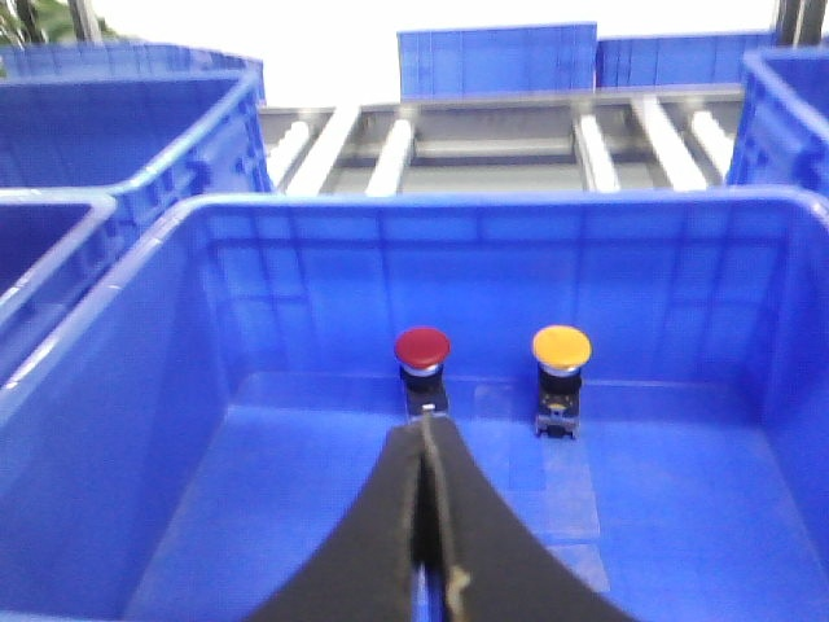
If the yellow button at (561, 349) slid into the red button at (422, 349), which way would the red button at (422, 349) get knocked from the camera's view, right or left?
left
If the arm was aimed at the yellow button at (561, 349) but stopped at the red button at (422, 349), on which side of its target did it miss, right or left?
left
